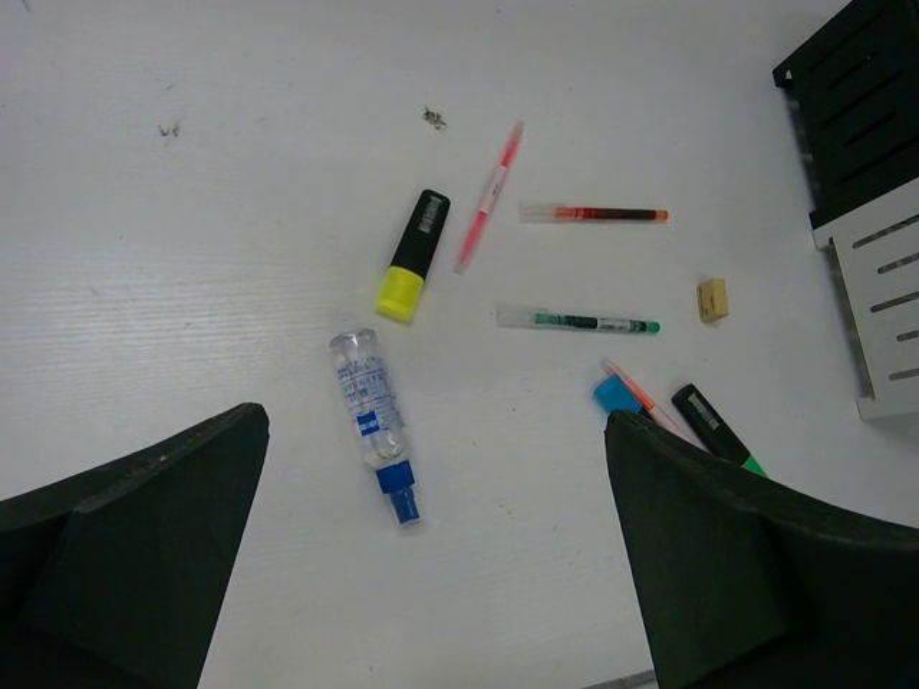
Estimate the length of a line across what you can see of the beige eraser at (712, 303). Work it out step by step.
Real span ≈ 3.6 cm
Endpoints: (710, 279), (715, 320)
Span in pixels = √((715 − 710)² + (320 − 279)²) = 41 px
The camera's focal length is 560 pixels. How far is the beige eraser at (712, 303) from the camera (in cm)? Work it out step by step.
Distance from the camera = focal length × real span ÷ span in pixels = 560 × 3.6 ÷ 41 = 49.2 cm
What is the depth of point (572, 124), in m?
0.50
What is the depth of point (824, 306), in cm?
52.9
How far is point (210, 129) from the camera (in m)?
0.40
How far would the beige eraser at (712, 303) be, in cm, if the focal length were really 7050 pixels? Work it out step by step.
Distance from the camera = focal length × real span ÷ span in pixels = 7050 × 3.6 ÷ 41 = 619.0 cm
